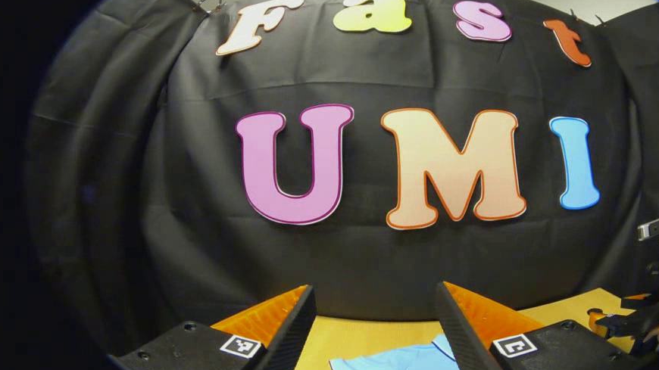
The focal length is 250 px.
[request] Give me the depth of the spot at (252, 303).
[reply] approx. 622 mm
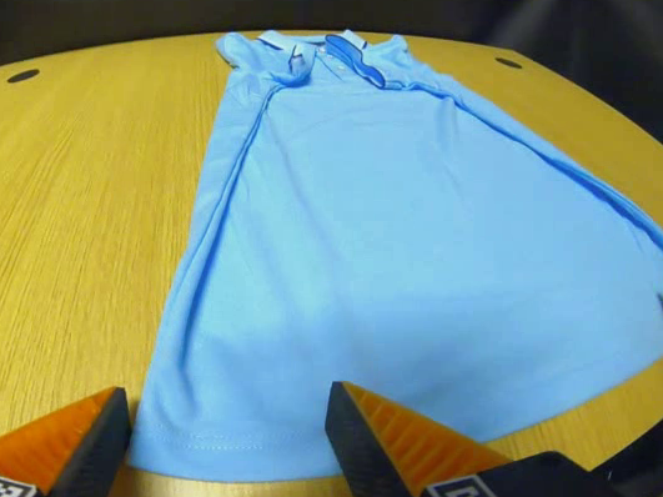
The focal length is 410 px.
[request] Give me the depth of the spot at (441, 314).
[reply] approx. 188 mm
